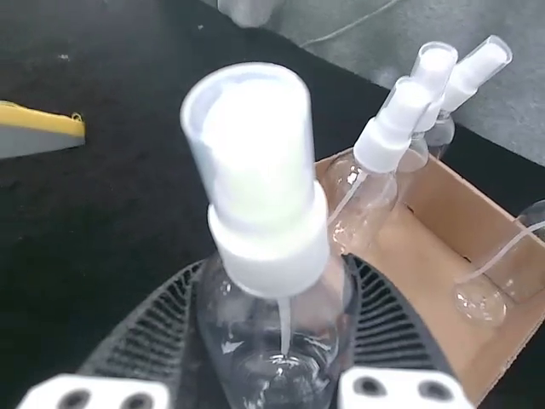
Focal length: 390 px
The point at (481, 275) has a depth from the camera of 279 millimetres.
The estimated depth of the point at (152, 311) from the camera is 100 millimetres.
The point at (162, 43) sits 416 millimetres from the camera.
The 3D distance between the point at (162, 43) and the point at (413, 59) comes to 271 millimetres.
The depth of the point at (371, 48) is 439 millimetres.
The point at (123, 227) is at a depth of 260 millimetres.
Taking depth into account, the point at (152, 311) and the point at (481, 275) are 257 millimetres apart.
